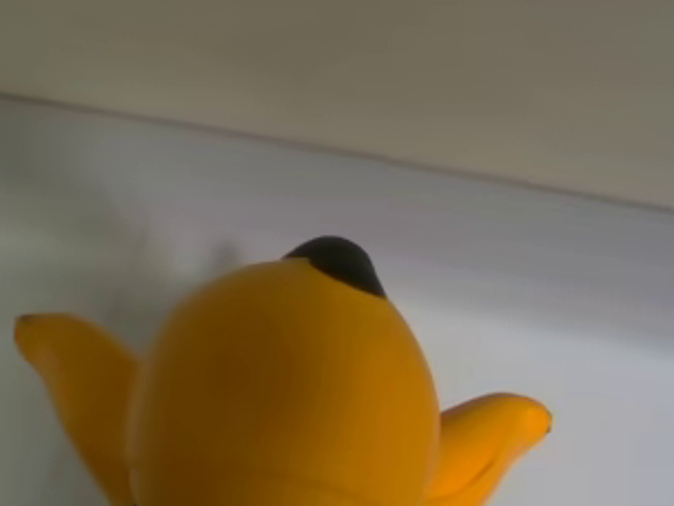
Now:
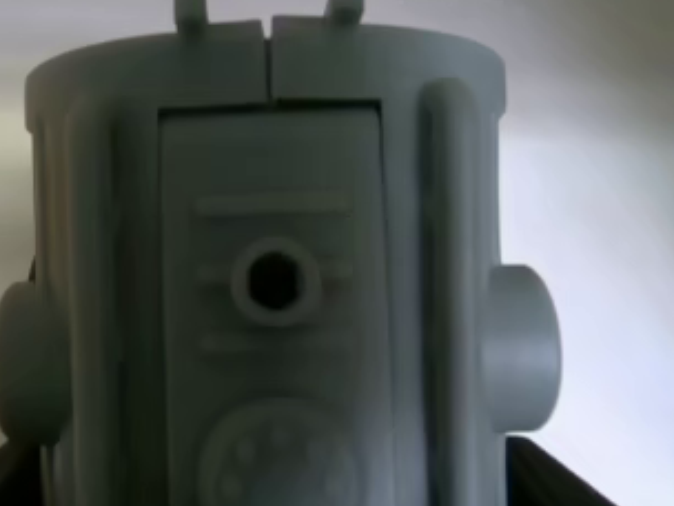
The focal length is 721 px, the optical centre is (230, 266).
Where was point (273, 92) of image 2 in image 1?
out of view
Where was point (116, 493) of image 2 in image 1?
moved
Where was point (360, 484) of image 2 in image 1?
moved
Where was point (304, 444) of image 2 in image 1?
out of view
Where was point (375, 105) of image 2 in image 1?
out of view
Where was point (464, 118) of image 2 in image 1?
out of view
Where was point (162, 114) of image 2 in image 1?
out of view
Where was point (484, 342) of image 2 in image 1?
out of view
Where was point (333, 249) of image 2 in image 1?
out of view
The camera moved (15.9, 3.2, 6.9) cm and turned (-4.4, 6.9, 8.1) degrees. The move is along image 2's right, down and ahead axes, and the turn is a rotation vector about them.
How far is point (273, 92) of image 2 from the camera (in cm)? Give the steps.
Same point in image 1: out of view, so can't triangulate
Estimated depth ≈ 6.4 cm
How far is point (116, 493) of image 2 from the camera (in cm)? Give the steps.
Same point in image 1: it moved, so can't triangulate
Estimated depth ≈ 6.4 cm
